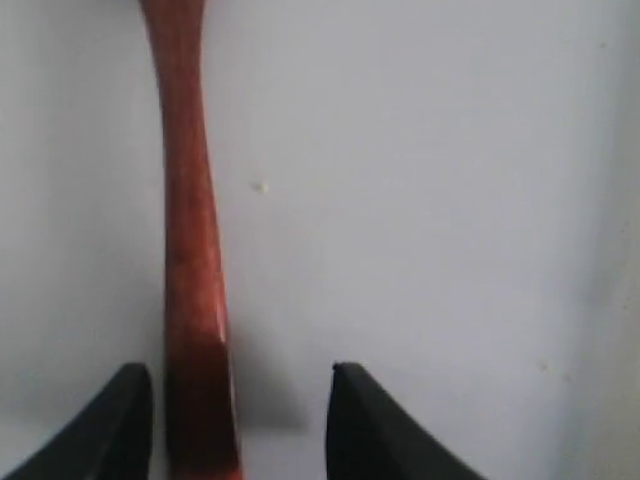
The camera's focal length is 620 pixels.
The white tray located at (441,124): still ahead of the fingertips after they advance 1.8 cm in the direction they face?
yes

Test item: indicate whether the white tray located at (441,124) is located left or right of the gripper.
right

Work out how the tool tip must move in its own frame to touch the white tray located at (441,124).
right 4.3 cm / up 4.9 cm / forward 3.2 cm

